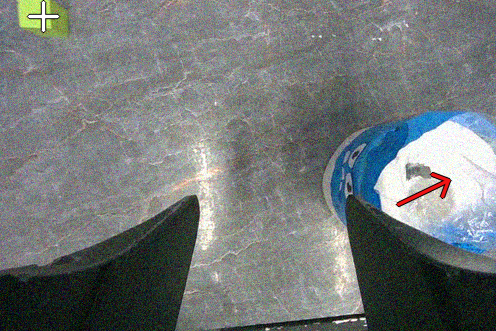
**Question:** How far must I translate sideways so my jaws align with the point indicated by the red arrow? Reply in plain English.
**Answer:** Looks like 10.4 cm right.

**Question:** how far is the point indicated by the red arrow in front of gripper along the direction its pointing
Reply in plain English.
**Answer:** Still 2.4 cm.

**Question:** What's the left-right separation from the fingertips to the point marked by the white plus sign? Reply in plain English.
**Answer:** Looks like 19.2 cm left.

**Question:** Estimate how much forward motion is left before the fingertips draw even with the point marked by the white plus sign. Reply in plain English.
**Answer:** Estimated 17.4 cm.

